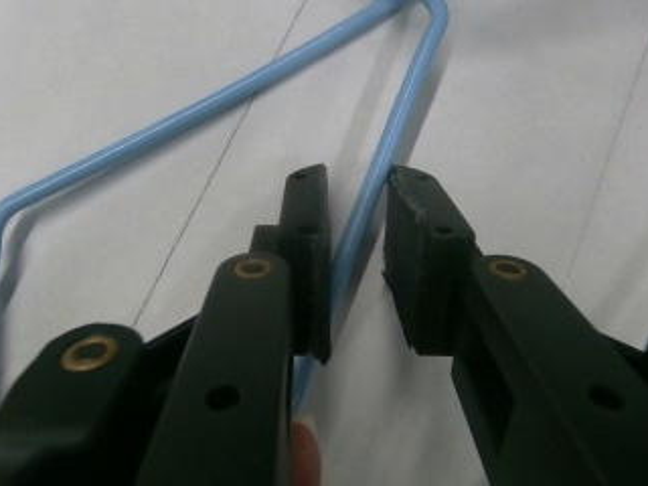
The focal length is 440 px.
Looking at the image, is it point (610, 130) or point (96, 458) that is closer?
point (96, 458)

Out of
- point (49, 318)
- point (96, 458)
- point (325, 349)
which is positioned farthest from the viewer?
point (49, 318)

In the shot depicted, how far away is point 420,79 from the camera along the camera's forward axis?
11.6cm

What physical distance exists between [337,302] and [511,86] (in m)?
0.075

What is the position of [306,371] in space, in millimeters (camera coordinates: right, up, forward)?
(-4, -30, 103)

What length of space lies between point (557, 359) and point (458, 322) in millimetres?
24

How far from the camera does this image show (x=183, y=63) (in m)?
0.119

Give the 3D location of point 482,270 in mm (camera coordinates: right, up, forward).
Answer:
(27, -5, 73)

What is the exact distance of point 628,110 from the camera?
4.62 inches

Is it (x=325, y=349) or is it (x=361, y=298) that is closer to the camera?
(x=325, y=349)

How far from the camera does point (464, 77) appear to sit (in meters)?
0.119

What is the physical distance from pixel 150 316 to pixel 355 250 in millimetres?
52

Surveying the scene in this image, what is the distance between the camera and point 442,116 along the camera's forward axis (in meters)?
0.117

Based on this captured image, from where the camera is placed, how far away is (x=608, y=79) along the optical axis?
119 millimetres

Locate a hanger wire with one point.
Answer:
(361, 209)

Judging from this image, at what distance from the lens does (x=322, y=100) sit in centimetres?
11.7

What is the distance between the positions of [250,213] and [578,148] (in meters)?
0.088

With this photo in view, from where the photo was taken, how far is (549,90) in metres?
0.118
